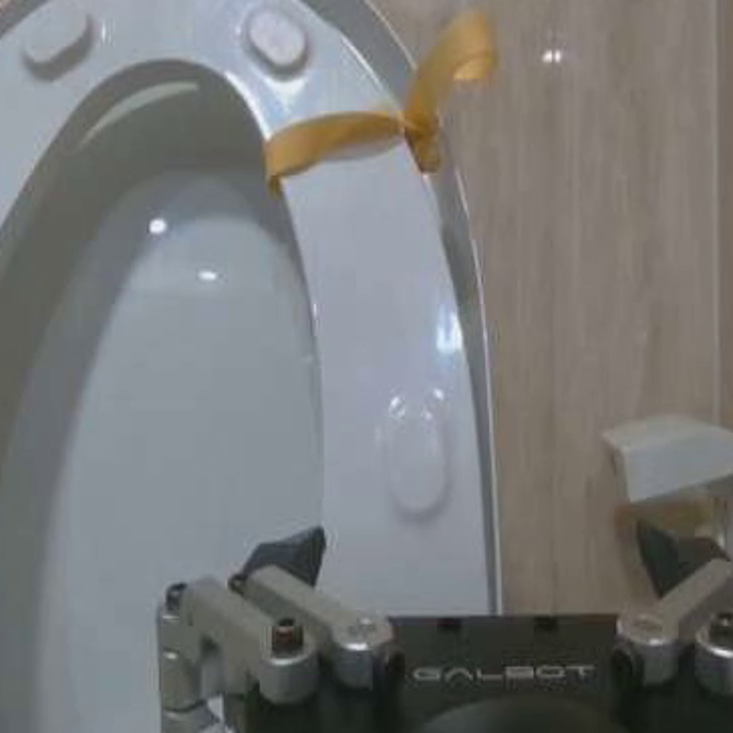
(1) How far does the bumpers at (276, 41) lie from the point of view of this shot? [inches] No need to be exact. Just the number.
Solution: 15
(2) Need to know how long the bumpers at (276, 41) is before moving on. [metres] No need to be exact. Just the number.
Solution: 0.04
